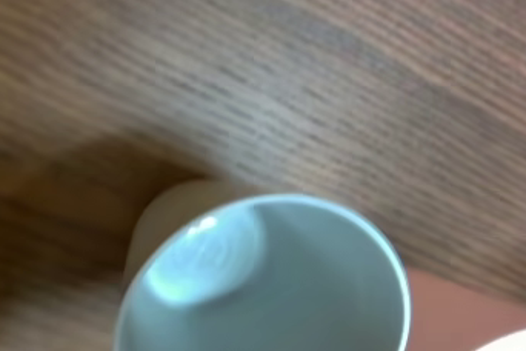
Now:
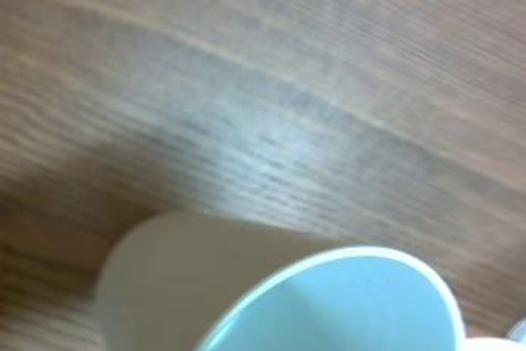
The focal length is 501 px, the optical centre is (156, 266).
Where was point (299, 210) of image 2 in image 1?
[338, 174]
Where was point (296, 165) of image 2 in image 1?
[340, 123]
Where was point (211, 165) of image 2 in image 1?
[245, 118]
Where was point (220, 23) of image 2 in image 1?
out of view
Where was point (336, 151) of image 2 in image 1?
[385, 109]
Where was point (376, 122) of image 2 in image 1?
[432, 78]
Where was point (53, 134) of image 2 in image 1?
[69, 74]
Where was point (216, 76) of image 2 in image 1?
[258, 14]
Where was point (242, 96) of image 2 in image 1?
[286, 39]
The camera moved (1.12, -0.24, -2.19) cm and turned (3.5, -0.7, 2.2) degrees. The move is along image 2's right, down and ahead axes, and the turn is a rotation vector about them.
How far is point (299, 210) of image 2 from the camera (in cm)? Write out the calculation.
Match in image 1: (338, 174)
Lens distortion: small
Without the rotation = (338, 174) rotated by (-3.5, 0.7, -2.2) degrees = (340, 198)
Shift in x = 340 - 299 = 41 px
Pixels from centre = 340 - 156 = 184 px
Depth = (focal length * move right - pixels from centre * move ahead) / shift = (501 * 1.12 - 184 * (-2.19)) / 41 = (561.12 - (-402.96)) / 41 = 964.08 / 41 = 23.5 cm
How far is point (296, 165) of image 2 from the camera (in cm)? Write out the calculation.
Match in image 1: (340, 123)
Lens distortion: small
Without the rotation = (340, 123) rotated by (-3.5, 0.7, -2.2) degrees = (339, 148)
Shift in x = 339 - 296 = 43 px
Pixels from centre = 339 - 156 = 183 px
Depth = (focal length * move right - pixels from centre * move ahead) / shift = (501 * 1.12 - 183 * (-2.19)) / 43 = (561.12 - (-400.77)) / 43 = 961.89 / 43 = 22.4 cm
